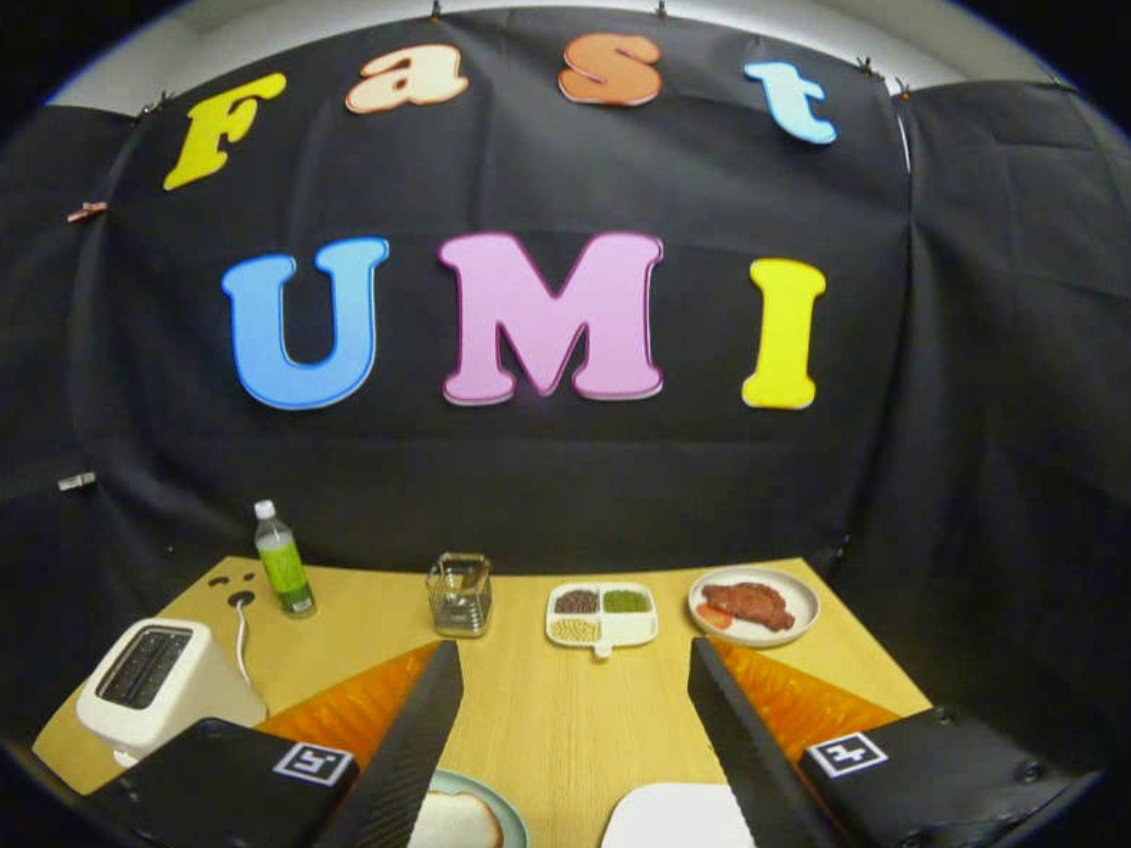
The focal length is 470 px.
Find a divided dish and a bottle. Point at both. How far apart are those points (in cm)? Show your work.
Divided dish: pixel (602, 617), depth ≈ 64.6 cm
Bottle: pixel (280, 561), depth ≈ 59.8 cm
Gap in the image plane ≈ 49.4 cm
Depth gap = 64.6 − 59.8 = 4.8 cm
Total distance = √(gap in the image plane² + depth gap²) = √(49.4² + 4.8²) = 49.6 cm
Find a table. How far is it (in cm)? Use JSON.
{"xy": [551, 728], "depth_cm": 44.9}
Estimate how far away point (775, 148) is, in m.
0.68
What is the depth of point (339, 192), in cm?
63.2
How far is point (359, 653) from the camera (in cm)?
56.5
